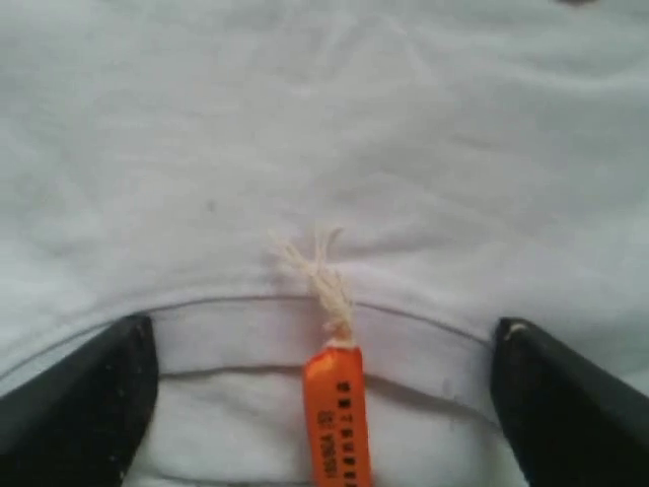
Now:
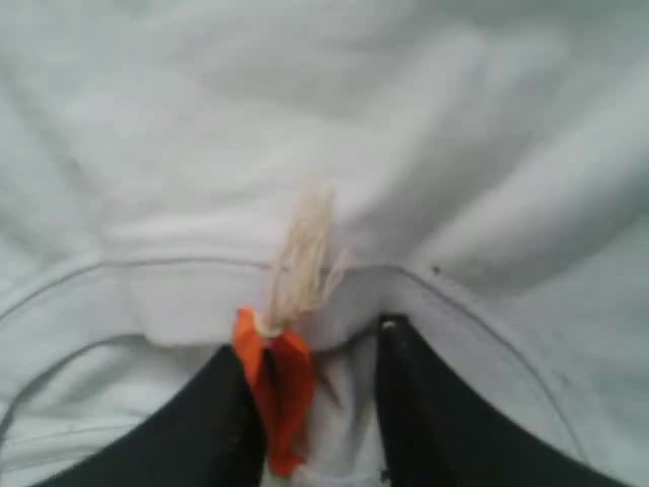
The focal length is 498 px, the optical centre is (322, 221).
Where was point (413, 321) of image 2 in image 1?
moved
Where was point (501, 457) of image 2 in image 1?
on the gripper
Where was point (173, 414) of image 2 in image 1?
on the gripper
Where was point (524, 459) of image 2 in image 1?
on the gripper
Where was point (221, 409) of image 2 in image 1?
on the gripper
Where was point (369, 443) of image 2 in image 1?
out of view
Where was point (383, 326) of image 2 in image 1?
on the gripper
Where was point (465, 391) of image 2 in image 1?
on the gripper
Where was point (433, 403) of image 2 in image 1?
on the gripper
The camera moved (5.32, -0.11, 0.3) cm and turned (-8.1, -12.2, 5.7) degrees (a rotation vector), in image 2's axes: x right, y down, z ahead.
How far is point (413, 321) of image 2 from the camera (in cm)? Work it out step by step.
Same point in image 1: it moved, so can't triangulate
Depth by eye ≈ 10.7 cm
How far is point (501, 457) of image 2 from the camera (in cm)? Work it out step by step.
Same point in image 1: it moves with the camera, so can't triangulate
Depth by eye ≈ 6.5 cm
